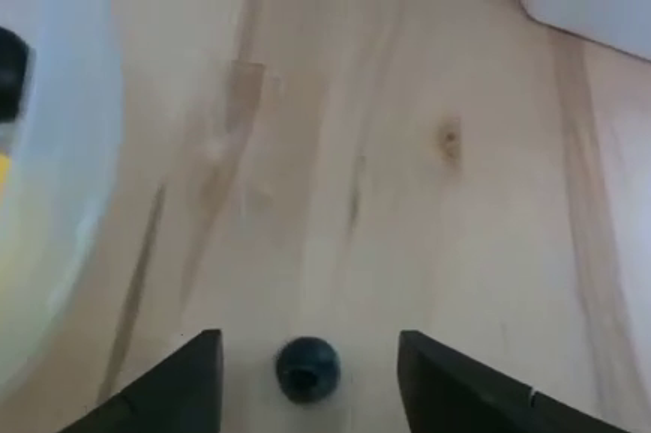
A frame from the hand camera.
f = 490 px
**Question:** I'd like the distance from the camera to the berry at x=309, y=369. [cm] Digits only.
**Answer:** 11.8

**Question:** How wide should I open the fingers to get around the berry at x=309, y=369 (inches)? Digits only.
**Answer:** 0.6

